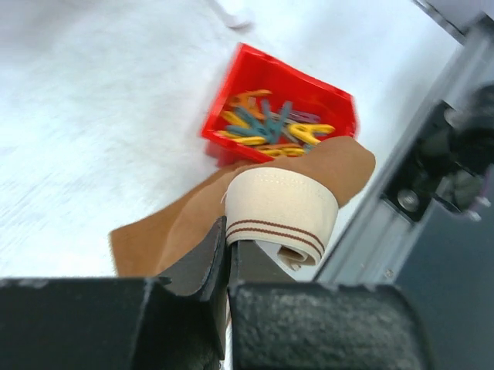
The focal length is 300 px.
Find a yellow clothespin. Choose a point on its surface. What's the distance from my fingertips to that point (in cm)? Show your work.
Where the fingertips would meet: pixel (235, 223), depth ≈ 14.9 cm
Yellow clothespin: pixel (302, 131), depth ≈ 38.6 cm
Ahead = object depth − fingertip depth = 38.6 − 14.9 = 23.7 cm
Right of the fingertips ≈ 7.8 cm
Down from the fingertips ≈ -9.0 cm
Straight-line distance = √(ahead² + right² + down²) = √(23.7² + 7.8² + (-9.0)²) = 26.5 cm
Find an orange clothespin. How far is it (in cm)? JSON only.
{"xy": [245, 99], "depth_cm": 37.0}
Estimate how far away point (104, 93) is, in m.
0.363
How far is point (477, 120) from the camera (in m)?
0.325
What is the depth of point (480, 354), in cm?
40.2
